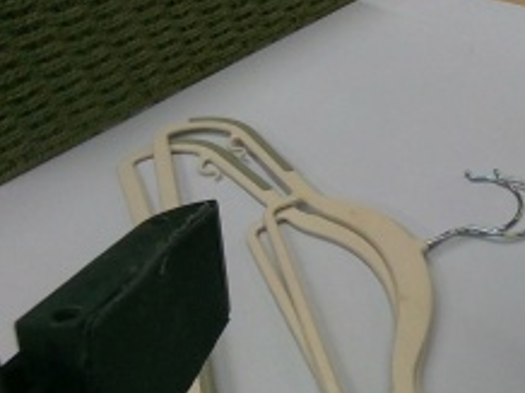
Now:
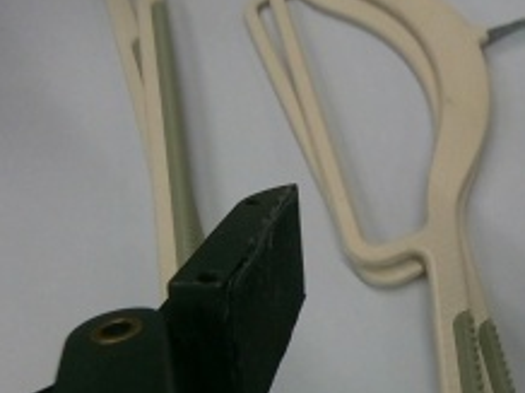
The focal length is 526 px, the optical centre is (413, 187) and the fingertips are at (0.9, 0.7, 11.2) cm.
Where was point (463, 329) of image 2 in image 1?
out of view
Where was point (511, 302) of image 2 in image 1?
out of view
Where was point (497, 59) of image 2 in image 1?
[436, 262]
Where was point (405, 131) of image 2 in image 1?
[373, 322]
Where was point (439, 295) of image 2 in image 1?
out of view
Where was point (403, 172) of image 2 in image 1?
[374, 354]
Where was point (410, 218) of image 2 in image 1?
[381, 389]
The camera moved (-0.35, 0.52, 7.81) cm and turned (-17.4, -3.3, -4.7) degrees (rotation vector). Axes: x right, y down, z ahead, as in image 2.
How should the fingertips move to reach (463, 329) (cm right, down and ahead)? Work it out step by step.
Same point in image 1: out of view, so can't triangulate
Depth ≈ 14.7 cm
Right of the camera = (x − centre x) × depth / focal length = (463 − 413) × 14.7 / 526 = 1.4 cm
Down from the camera = (y − centre y) × depth / focal length = (329 − 187) × 14.7 / 526 = 4.0 cm
From the fingertips = (right, down, depth) − fingertips = (1.4, 4.0, 14.7) − (0.9, 0.7, 11.2) = (0.5, 3.3, 3.5) cm
Would closing now pinch that exact spot? no
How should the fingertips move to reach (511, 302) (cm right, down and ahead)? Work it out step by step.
Same point in image 1: out of view, so can't triangulate
Depth ≈ 15.6 cm
Right of the camera = (x − centre x) × depth / focal length = (511 − 413) × 15.6 / 526 = 2.9 cm
Down from the camera = (y − centre y) × depth / focal length = (302 − 187) × 15.6 / 526 = 3.4 cm
From the fingertips = (right, down, depth) − fingertips = (2.9, 3.4, 15.6) − (0.9, 0.7, 11.2) = (2.0, 2.7, 4.4) cm
Would closing now pinch that exact spot? no
